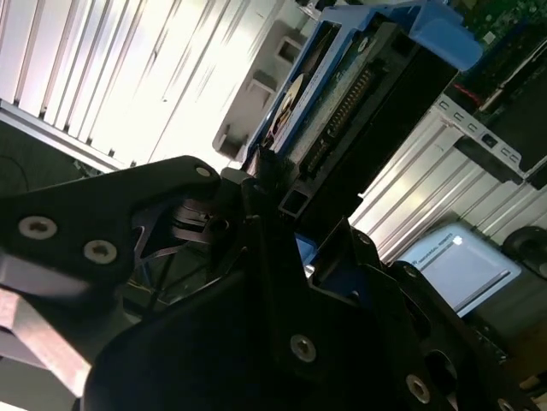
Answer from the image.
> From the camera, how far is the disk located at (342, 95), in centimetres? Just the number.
11.3
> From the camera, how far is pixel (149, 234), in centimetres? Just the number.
9.7
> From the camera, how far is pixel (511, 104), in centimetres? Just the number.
50.4
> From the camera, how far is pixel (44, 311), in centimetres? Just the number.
6.4
